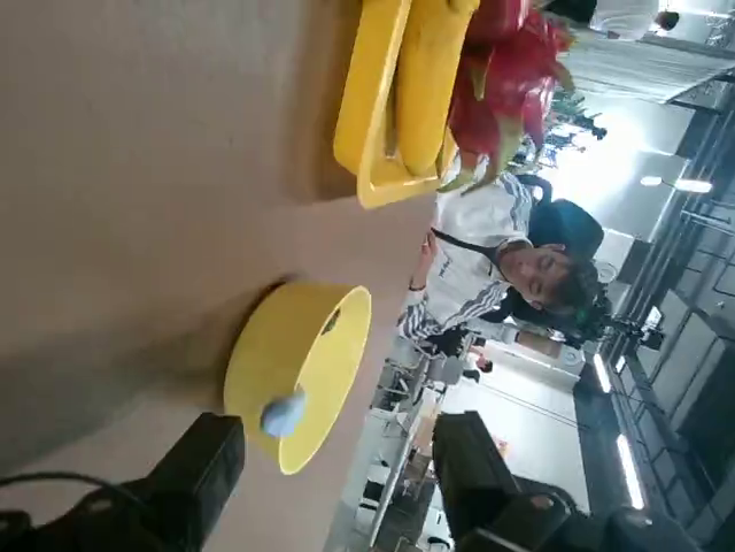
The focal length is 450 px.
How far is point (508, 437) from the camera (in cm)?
587.7
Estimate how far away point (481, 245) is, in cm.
130.8
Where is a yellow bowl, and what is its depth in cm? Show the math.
Position in the image: (302, 339)
Edges: (258, 445), (328, 284)
Size in the image = sqrt((328 - 258)^2 + (445 - 284)^2) = 176 px
Actual size ≈ 9.5 cm
Distance from the camera = focal length * actual size / size in the image = 450 * 9.5 / 176 = 24.3 cm
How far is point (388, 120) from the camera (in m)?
0.333
